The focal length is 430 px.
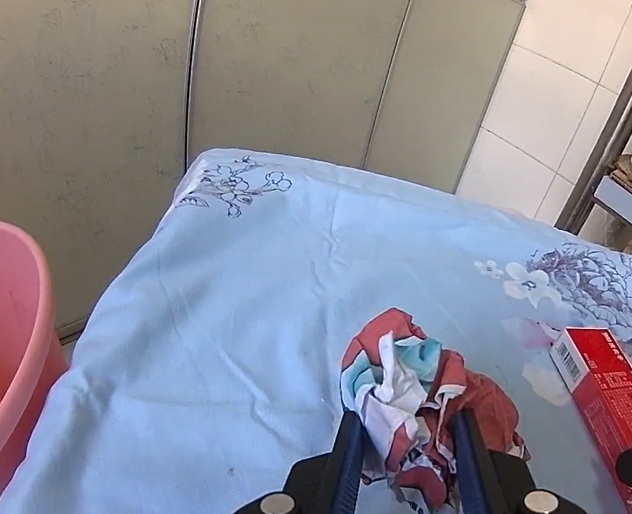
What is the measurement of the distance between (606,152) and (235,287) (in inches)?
19.74

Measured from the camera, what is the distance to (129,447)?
0.160m

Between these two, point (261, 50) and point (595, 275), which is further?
point (261, 50)

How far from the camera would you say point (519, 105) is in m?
0.966

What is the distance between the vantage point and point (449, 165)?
1.114 m

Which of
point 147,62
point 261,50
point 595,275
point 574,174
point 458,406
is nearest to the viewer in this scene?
point 458,406

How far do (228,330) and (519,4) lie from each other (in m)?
1.040

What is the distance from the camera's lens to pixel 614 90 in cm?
74.1

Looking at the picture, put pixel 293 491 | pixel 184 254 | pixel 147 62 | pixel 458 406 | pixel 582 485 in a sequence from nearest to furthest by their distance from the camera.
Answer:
pixel 293 491
pixel 458 406
pixel 582 485
pixel 184 254
pixel 147 62

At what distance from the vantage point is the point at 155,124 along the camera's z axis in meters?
0.616

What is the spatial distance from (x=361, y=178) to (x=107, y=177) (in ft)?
1.518

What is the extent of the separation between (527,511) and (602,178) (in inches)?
21.97

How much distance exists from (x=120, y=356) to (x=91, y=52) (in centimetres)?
49.3

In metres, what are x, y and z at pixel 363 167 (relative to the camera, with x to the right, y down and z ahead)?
(0.100, -0.197, 0.938)

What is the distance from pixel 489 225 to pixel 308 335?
181mm

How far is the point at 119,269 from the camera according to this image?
0.726m

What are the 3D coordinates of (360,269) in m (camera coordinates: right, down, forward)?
(0.028, 0.008, 0.273)

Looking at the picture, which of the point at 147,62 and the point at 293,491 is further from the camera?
the point at 147,62

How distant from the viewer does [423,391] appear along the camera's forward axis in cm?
10.3

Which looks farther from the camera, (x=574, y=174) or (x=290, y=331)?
(x=574, y=174)

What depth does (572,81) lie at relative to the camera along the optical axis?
82.3cm

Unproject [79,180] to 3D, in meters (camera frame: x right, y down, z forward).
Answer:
(-0.367, -0.125, 0.589)

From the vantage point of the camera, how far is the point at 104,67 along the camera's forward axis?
0.513 meters
